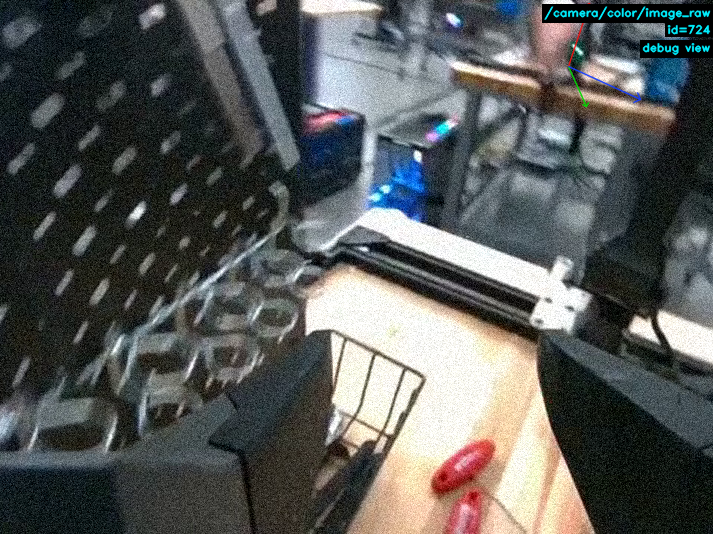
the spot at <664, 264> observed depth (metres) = 0.476
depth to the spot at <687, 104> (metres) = 0.405
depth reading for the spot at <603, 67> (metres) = 1.891
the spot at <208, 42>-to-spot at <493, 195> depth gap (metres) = 2.604
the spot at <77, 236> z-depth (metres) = 0.195
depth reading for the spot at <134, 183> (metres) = 0.213
